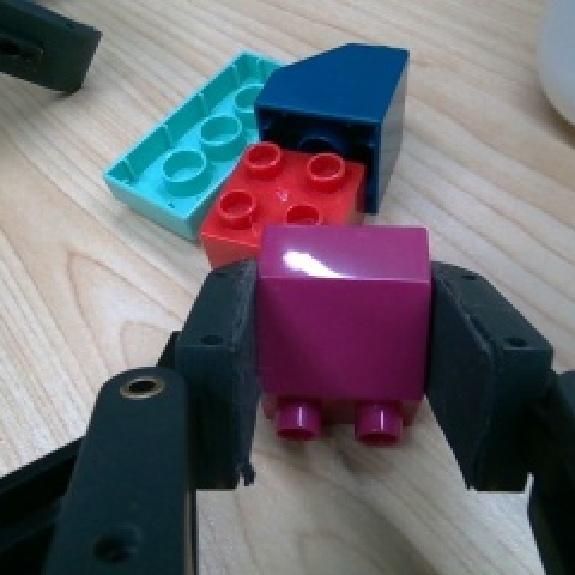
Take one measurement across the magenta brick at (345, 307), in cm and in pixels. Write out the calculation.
Real size ≈ 3.5 cm
Edges: (345, 226), (345, 415)
Size in pixels = 415 − 226 = 189 px
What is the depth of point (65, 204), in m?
0.16
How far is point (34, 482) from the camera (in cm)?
6.4
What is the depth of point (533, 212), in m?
0.14
